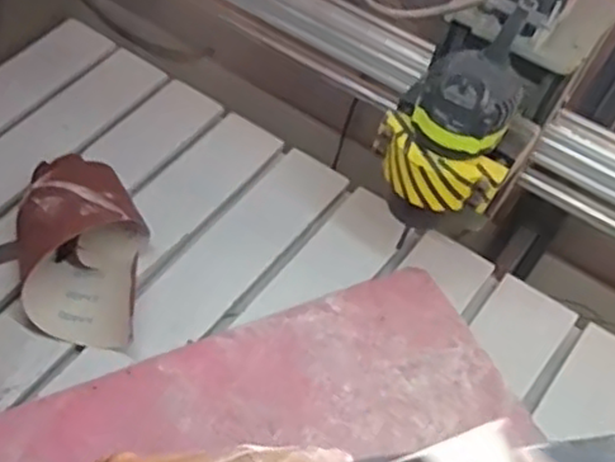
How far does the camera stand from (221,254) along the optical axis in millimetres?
868

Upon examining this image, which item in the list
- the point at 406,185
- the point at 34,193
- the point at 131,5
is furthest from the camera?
the point at 131,5

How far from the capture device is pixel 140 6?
1.172 metres

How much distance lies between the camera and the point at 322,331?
0.797 m

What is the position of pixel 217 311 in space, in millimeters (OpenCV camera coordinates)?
(-105, 93, 813)

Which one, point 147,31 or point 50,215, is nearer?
point 50,215

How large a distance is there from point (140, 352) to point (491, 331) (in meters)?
0.399

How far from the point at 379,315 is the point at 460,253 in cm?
14.9

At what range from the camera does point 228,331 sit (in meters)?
0.785

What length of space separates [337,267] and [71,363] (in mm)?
336

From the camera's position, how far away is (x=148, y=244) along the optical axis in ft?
2.776

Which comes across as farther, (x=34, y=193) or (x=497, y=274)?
(x=497, y=274)

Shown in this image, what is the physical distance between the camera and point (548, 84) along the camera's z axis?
0.663m

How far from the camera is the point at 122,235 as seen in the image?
81.7cm

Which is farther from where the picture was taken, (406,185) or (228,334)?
(228,334)

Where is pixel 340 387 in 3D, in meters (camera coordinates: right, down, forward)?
(0.032, 0.167, 0.765)

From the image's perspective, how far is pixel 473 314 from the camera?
86.7 centimetres

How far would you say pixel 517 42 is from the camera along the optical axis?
637 mm

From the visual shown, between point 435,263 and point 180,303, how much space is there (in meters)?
0.312

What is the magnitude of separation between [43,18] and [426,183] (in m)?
0.732

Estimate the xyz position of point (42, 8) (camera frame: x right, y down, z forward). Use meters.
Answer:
(-0.409, -0.341, 1.084)

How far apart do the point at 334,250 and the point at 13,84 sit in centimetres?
51.0

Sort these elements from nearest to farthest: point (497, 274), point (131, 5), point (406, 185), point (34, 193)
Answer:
point (406, 185) < point (34, 193) < point (497, 274) < point (131, 5)
